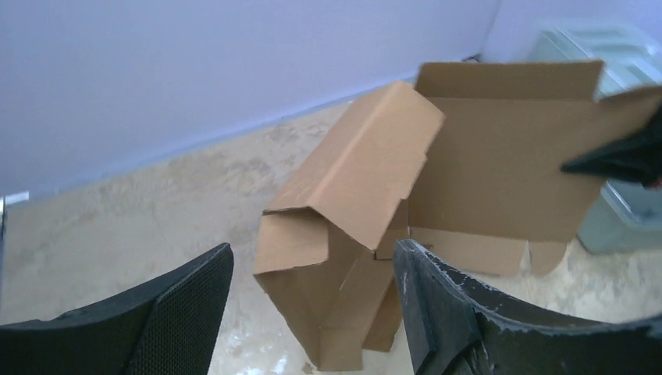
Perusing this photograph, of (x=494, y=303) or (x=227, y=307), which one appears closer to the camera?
(x=494, y=303)

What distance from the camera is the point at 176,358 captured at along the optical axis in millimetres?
97

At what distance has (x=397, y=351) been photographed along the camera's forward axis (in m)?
0.456

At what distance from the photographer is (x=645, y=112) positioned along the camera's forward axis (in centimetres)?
32.8

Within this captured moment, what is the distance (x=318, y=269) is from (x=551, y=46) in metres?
0.587

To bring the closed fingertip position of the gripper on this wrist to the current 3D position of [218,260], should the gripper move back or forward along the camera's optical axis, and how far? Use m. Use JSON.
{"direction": "back", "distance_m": 0.018}

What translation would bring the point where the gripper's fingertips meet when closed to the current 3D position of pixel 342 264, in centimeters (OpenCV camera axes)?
(1.7, 8.9, 36.7)

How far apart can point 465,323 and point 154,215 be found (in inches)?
23.88

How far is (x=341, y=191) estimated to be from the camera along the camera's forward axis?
258mm

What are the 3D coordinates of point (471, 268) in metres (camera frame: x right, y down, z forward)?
(0.215, 0.123, 0.528)

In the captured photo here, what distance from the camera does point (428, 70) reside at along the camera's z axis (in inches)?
13.02

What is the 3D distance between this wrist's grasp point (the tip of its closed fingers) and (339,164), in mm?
128

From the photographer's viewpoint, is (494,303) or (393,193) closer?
(494,303)

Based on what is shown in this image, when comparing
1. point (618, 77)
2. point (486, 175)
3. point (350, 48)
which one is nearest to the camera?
point (486, 175)

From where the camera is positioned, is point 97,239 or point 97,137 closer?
point 97,239

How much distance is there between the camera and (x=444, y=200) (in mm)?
480

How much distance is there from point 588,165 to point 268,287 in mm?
375

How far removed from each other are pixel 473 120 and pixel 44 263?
65.3cm

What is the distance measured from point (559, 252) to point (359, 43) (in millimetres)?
572

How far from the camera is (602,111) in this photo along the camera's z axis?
0.330m

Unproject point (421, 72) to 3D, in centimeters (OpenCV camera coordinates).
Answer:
(8.6, -11.8, 33.5)

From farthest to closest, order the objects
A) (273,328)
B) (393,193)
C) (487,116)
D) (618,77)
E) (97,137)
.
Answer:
(97,137) > (618,77) > (273,328) > (487,116) > (393,193)

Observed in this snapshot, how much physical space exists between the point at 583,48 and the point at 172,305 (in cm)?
72.0

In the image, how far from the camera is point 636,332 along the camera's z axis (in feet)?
0.134

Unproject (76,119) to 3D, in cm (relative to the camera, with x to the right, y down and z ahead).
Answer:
(-44.7, -12.3, 57.1)

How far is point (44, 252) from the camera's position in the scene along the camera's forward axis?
1.741 ft

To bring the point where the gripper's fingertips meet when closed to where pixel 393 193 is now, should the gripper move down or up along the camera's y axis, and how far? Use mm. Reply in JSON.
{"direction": "up", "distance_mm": 22}
